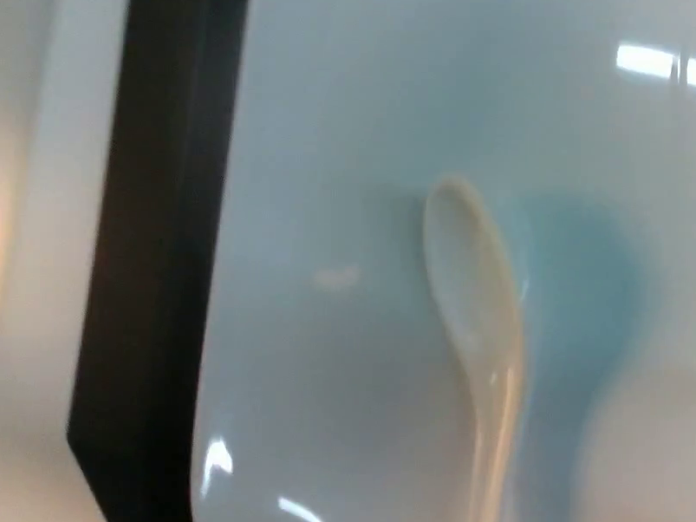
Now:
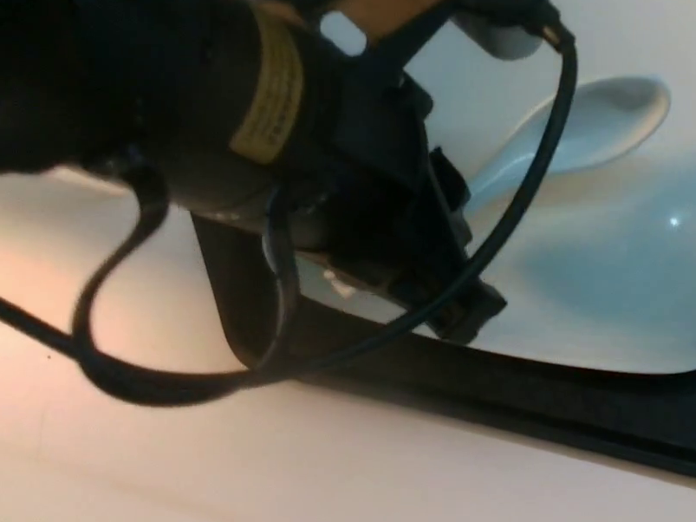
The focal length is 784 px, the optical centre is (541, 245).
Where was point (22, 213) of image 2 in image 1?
out of view
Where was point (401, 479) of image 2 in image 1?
out of view
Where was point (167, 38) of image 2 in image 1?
moved
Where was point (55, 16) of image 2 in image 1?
moved
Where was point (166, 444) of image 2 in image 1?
out of view
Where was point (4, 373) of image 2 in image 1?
out of view
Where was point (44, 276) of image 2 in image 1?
out of view
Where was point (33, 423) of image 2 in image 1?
out of view
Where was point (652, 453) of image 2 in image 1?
out of view
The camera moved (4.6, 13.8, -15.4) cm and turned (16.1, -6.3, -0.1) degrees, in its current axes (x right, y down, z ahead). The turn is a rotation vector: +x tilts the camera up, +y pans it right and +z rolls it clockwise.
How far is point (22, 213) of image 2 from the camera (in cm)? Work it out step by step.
In image 1: out of view, so can't triangulate
Estimated depth ≈ 44.1 cm
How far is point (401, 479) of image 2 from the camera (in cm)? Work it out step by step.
In image 1: out of view, so can't triangulate
Estimated depth ≈ 36.3 cm
